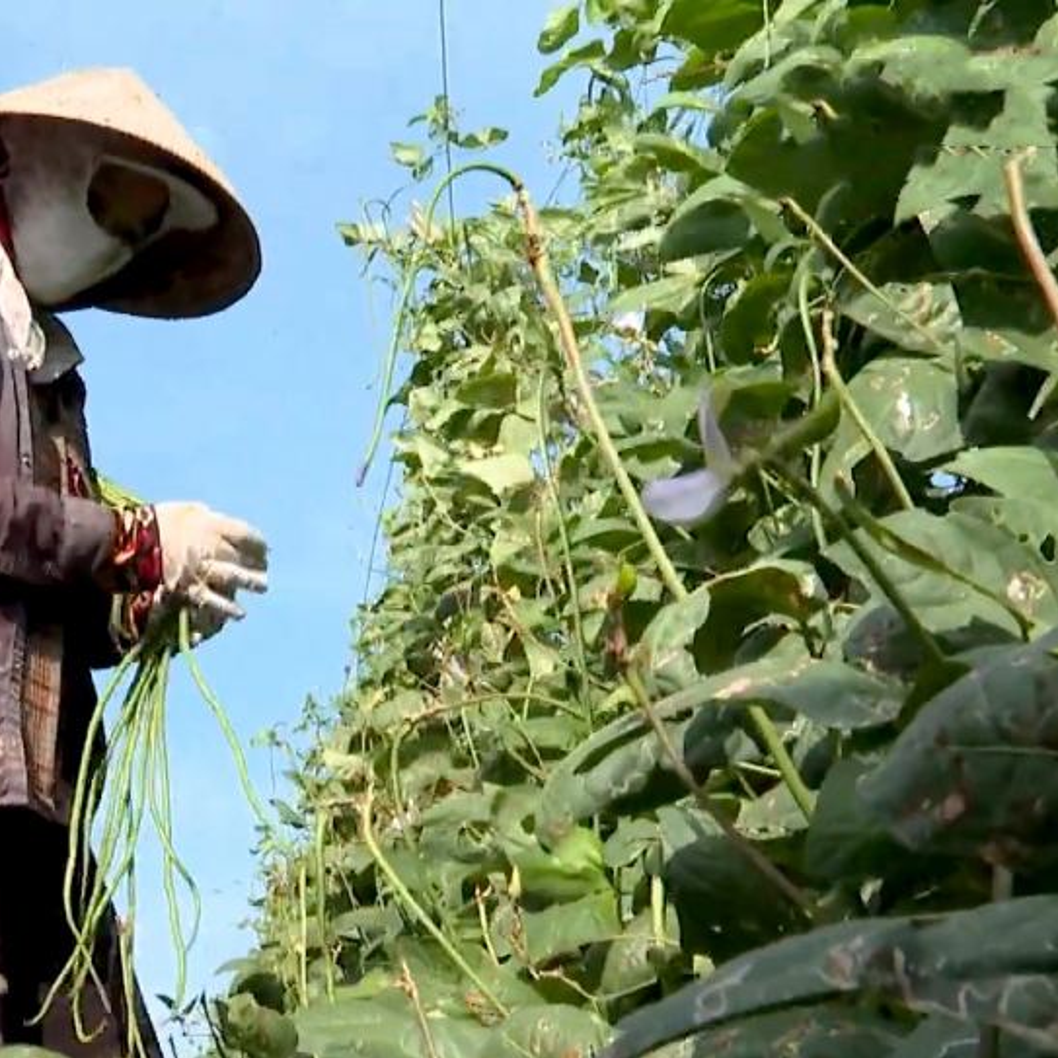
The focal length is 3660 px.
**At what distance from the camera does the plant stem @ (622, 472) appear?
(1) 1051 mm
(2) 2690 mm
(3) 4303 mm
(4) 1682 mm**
(2)

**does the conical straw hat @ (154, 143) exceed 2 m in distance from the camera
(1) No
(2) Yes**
(2)

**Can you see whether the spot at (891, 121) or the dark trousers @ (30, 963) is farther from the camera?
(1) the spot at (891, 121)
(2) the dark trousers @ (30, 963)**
(2)

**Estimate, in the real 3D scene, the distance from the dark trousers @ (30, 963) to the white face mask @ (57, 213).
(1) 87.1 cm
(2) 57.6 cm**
(1)

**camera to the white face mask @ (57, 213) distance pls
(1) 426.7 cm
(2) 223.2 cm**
(1)

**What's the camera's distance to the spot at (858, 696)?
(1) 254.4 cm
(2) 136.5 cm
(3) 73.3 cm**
(1)

